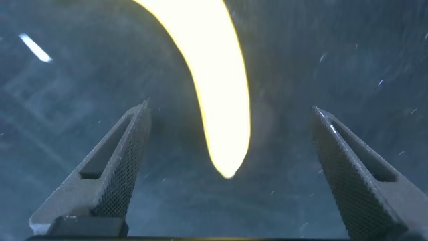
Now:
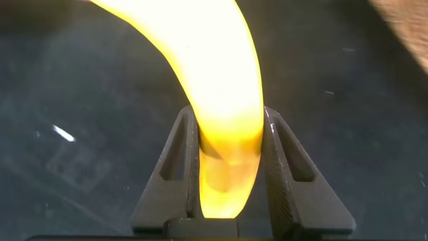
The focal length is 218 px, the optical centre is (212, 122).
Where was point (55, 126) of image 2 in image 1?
[25, 36]
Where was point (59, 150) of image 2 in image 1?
[27, 71]
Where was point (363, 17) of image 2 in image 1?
out of view
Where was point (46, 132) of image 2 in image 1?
[11, 41]
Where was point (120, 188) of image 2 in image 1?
[99, 136]
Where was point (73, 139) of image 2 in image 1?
[49, 60]
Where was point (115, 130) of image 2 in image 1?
[108, 62]
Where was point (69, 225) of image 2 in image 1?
[27, 166]
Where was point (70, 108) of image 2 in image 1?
[51, 15]
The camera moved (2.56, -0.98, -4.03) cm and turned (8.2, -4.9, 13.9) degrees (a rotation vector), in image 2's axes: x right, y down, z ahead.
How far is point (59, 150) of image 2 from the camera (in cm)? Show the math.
Match in image 1: (27, 71)
Lens distortion: small
With the camera's turn undone = (27, 71) rotated by (-8.2, 4.9, -13.9) degrees = (56, 145)
Parallax in y = 145 - 150 = -5 px, too small to triangulate
Depth ≈ 20.9 cm
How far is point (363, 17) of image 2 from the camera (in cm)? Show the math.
Match in image 1: out of view, so can't triangulate
Depth ≈ 18.3 cm
